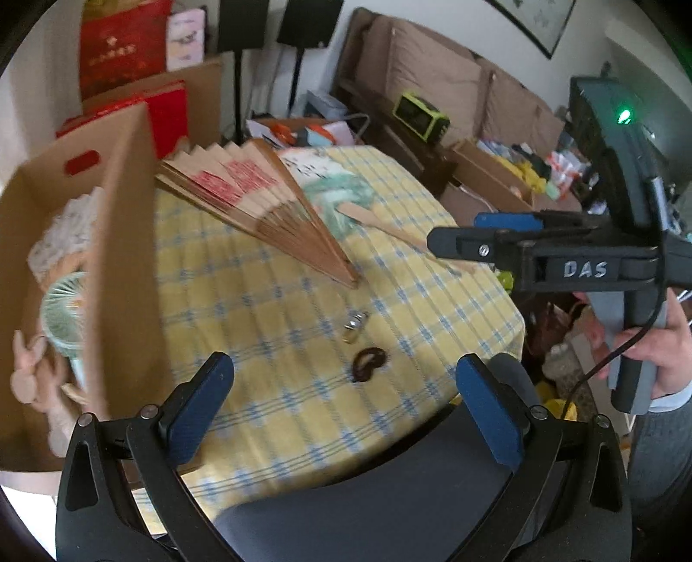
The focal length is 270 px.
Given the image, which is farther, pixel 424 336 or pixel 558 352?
pixel 558 352

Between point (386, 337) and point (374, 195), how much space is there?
20.8 centimetres

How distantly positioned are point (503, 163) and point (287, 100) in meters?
0.940

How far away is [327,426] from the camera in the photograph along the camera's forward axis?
7.10 inches

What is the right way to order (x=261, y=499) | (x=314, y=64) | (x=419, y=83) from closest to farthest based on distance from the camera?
(x=261, y=499) < (x=419, y=83) < (x=314, y=64)

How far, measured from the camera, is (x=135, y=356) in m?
0.115

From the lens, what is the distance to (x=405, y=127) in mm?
606

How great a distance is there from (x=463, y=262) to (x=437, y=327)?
0.115 metres

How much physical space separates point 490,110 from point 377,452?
1509mm

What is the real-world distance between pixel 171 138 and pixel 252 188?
38.9 centimetres

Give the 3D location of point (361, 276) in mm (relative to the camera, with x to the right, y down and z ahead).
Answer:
(18, -3, 272)

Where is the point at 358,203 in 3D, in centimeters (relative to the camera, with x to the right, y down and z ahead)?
(1.8, -9.7, 33.4)

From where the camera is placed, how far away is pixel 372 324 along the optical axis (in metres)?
0.243

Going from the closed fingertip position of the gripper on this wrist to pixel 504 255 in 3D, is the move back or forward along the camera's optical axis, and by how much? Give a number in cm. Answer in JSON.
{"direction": "back", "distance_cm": 1.9}

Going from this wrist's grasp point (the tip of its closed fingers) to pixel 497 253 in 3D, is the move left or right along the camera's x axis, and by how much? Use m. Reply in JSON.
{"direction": "right", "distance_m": 0.075}

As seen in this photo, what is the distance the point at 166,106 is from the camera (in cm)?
37.4

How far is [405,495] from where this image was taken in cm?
12.8

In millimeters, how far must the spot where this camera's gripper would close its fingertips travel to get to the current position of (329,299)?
119

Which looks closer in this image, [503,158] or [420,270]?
[420,270]

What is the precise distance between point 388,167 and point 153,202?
0.358 meters

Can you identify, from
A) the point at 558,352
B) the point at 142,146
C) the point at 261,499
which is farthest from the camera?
the point at 558,352

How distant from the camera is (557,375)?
59.1 cm

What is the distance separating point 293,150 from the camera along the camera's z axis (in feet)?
1.226

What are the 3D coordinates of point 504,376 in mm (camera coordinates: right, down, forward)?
(142, 86, 194)

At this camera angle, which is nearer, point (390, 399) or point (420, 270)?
point (390, 399)

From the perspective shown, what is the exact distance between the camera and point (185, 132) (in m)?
0.455

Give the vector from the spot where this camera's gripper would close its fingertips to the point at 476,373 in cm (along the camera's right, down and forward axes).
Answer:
(5.1, 0.1, -4.2)
